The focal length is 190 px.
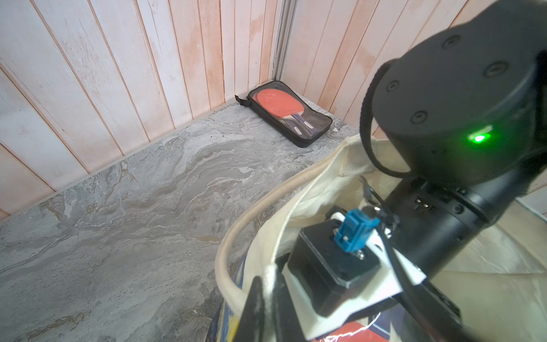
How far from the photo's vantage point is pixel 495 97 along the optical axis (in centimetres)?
7.2

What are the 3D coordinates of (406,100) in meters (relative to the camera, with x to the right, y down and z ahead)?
(0.069, -0.035, 0.096)

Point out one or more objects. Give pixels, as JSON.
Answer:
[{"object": "rope handle", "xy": [229, 235]}]

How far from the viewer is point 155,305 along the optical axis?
304 mm

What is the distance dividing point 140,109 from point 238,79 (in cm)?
31.4

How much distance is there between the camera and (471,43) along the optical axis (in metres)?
0.081

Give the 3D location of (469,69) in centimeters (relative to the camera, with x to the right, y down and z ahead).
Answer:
(8.3, -4.1, 7.9)

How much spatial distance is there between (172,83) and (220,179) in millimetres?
256

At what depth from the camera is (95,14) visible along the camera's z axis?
314mm

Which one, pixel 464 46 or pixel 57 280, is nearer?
pixel 464 46

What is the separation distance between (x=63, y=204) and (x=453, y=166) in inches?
22.16

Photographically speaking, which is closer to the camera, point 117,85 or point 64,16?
point 64,16

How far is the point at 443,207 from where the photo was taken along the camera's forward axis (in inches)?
4.64

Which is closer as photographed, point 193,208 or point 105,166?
point 193,208

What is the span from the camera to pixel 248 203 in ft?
1.402

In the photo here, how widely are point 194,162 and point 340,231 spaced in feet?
1.402

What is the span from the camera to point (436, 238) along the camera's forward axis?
0.388 ft

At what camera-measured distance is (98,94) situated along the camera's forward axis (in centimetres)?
37.2
